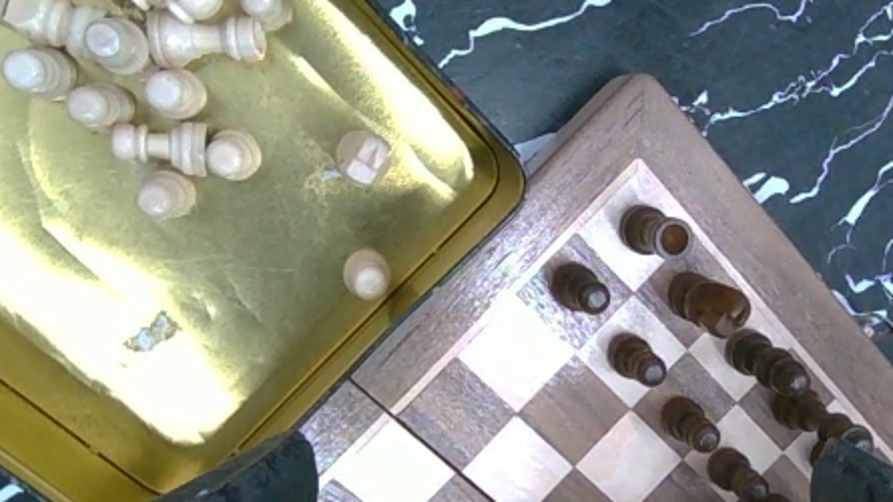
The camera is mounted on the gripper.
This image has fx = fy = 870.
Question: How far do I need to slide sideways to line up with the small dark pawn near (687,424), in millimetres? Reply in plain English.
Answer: Seen from the wrist camera, the small dark pawn near (687,424) is offset from the fingertips by 43 millimetres to the right.

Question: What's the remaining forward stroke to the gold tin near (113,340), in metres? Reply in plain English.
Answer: The remaining forward travel before the fingers are even with the gold tin near (113,340) is 0.104 metres.

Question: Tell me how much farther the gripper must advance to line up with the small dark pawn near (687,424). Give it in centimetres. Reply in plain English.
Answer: Along where the gripper points, the separation between its tips and the small dark pawn near (687,424) is 10.1 centimetres.

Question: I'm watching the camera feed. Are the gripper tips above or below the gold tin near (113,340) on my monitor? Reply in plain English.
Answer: In the photo, the gripper tips are below the gold tin near (113,340).

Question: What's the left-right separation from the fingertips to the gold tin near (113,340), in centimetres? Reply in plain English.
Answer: Taken left-right from the claw, the gold tin near (113,340) is located 15.1 centimetres to the left.

